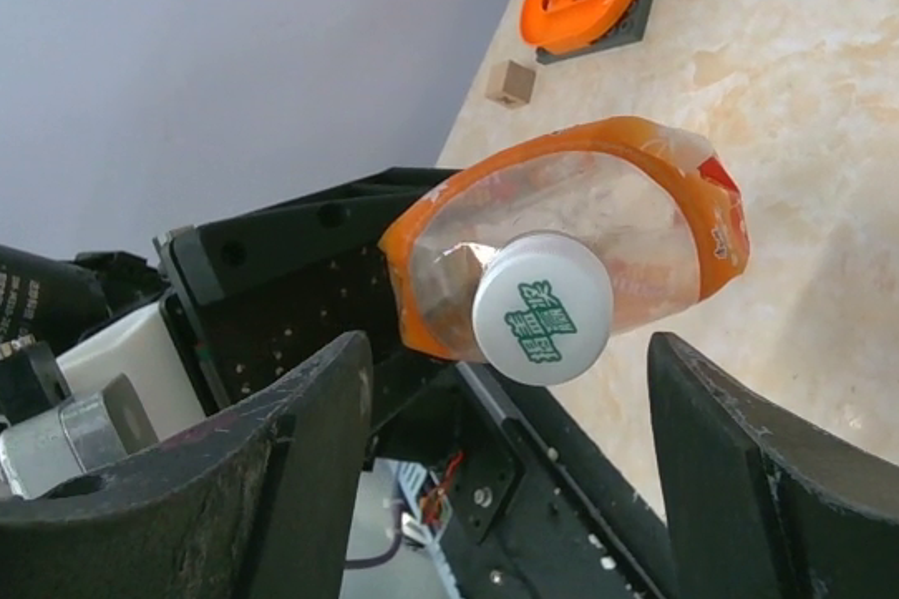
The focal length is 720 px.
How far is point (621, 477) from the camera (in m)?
0.425
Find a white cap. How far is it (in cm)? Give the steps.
Location: (541, 311)
Edges: (542, 233), (542, 384)
Apparent size = 384 - 233 = 151 px
Physical size ≈ 3.2 cm
Distance = focal length * physical size / apparent size = 720 * 3.2 / 151 = 15.3 cm
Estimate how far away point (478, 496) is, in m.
0.505
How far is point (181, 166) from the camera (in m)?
0.697
